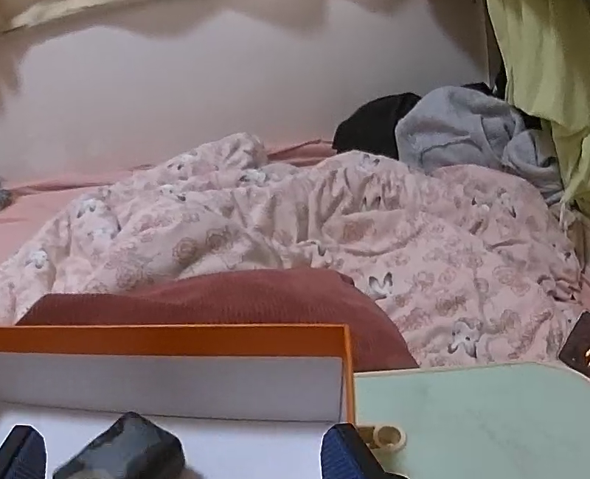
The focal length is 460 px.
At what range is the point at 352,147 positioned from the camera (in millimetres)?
1161

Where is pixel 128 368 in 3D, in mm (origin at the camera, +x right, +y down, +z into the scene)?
(-87, 68, 221)

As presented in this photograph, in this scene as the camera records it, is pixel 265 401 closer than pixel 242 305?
Yes

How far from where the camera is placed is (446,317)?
1.887 ft

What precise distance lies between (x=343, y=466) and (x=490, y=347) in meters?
0.49

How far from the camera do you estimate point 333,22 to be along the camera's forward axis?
1181 mm

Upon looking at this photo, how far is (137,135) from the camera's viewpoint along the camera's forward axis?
1.31m

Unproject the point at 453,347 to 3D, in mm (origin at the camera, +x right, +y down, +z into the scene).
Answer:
(204, 125, 535)

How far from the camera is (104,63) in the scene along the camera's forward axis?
121.4cm

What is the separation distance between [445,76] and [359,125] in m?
0.34

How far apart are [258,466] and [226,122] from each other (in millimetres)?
1199

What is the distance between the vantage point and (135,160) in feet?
4.41

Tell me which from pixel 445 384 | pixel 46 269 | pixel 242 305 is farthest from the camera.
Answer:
pixel 46 269

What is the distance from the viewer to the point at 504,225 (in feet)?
2.52

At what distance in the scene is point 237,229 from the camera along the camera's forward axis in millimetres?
581

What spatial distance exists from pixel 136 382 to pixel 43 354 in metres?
0.06

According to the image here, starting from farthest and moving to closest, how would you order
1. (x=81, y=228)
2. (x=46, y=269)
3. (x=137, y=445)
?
(x=81, y=228), (x=46, y=269), (x=137, y=445)

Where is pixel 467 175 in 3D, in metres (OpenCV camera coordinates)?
(0.382, -0.147, 0.940)

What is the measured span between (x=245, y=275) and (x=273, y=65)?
101.6 cm

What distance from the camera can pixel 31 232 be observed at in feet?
3.40

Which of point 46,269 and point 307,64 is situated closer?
point 46,269

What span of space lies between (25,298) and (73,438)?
20.67 inches
